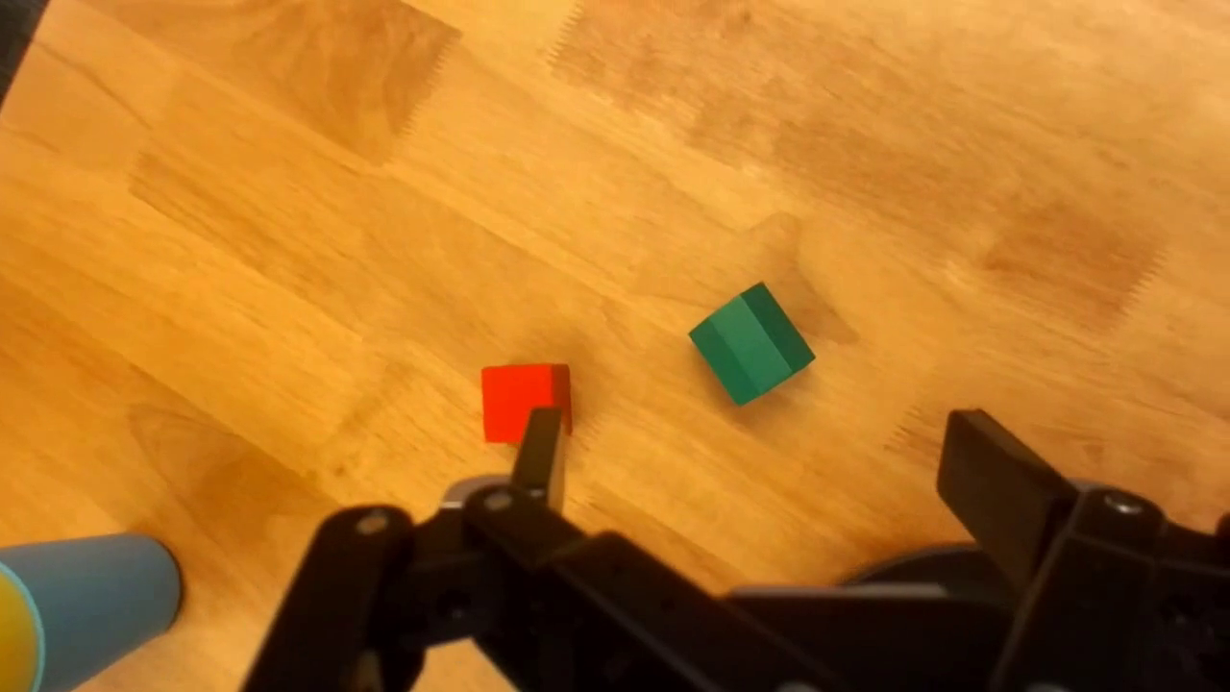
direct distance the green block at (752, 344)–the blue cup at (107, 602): 12.2 inches
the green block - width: 1.4 inches
